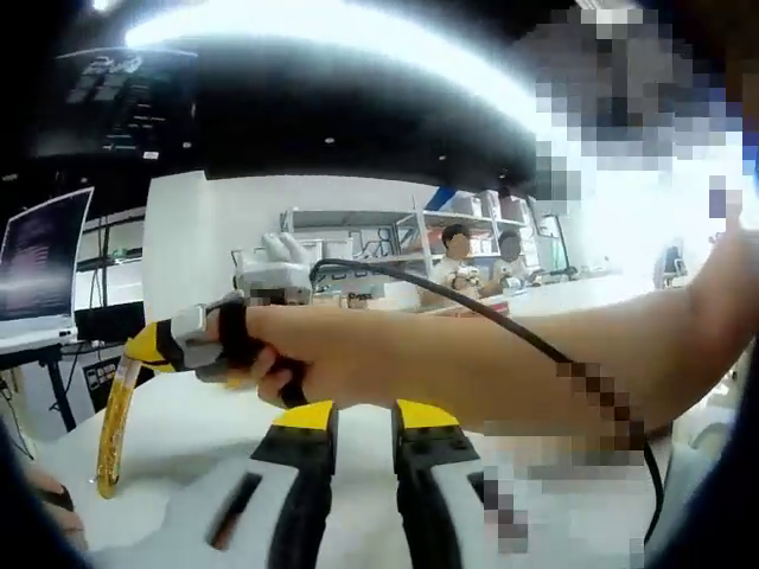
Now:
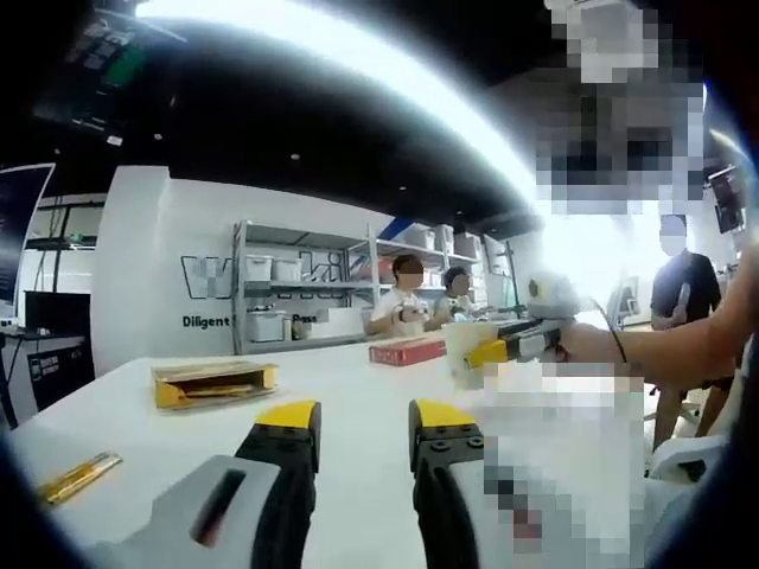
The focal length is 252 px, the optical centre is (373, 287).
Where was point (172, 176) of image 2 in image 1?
[209, 178]
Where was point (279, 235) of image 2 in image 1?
[326, 217]
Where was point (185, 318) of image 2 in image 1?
hidden
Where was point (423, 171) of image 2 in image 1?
[460, 138]
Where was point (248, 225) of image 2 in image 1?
[294, 212]
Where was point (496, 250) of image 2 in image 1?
[542, 212]
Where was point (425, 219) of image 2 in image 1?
[468, 187]
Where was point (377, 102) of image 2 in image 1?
[400, 76]
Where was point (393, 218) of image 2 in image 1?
[437, 189]
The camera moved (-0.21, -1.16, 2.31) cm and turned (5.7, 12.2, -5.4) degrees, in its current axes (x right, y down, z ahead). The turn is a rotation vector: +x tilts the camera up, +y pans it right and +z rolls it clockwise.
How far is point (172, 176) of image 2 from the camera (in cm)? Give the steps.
In image 1: (209, 178)
Lens distortion: too large to triangulate
Estimated depth ≈ 202.0 cm
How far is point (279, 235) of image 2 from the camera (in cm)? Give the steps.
In image 1: (326, 217)
Lens distortion: small
With the camera's turn undone = (326, 217) rotated by (-5.7, -12.2, 5.4) degrees = (275, 233)
Parallax in x = 275 - 279 = -4 px, too small to triangulate
Estimated depth ≈ 245.8 cm
